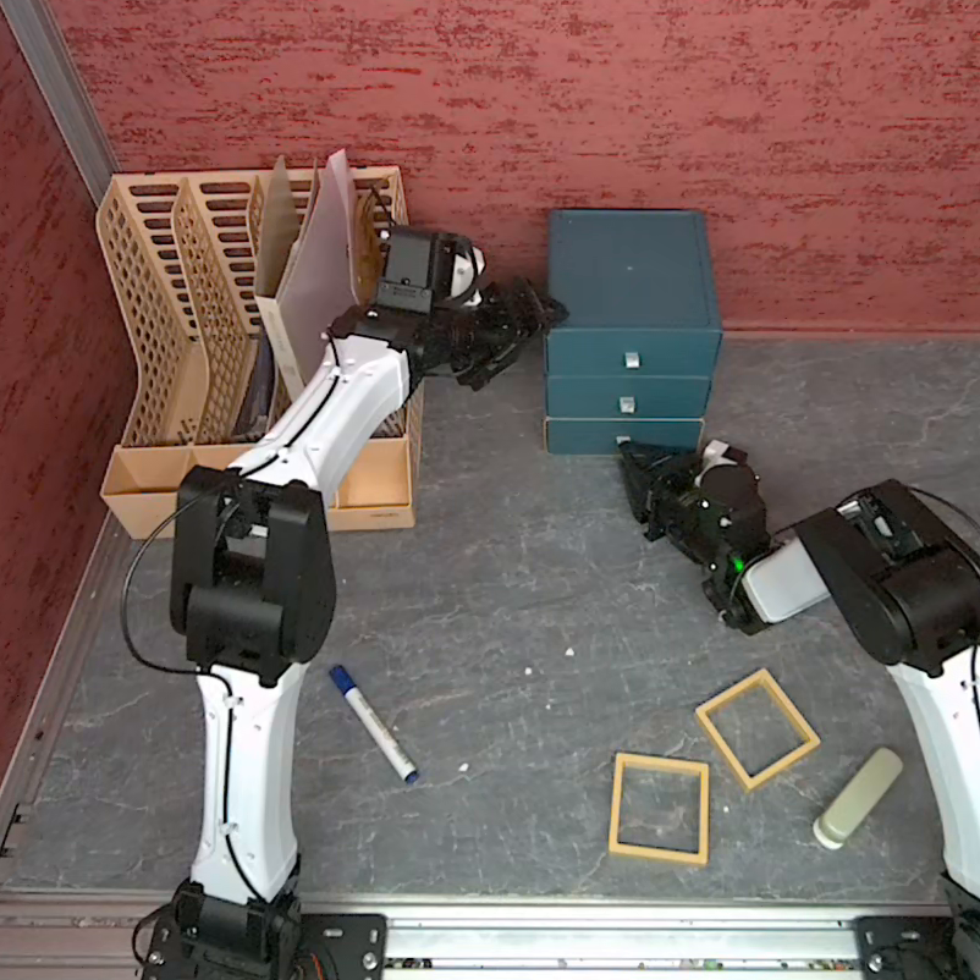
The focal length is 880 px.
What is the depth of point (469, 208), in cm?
111.3
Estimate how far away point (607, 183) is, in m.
1.080
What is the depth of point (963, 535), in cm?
103.8
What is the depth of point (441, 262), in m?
0.798
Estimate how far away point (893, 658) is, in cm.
63.1
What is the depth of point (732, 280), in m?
1.202
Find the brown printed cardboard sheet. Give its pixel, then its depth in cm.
(275, 202), 98.7 cm
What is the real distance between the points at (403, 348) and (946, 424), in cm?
75.8
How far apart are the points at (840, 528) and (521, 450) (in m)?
0.512
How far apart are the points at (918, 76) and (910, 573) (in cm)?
60.6
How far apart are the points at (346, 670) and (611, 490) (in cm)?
36.6
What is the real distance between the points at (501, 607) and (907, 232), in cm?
70.0
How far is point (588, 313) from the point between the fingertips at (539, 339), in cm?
6.2
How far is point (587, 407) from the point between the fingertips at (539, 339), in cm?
10.6
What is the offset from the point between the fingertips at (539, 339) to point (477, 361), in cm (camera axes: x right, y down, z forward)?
-5.9, 3.0, -9.4
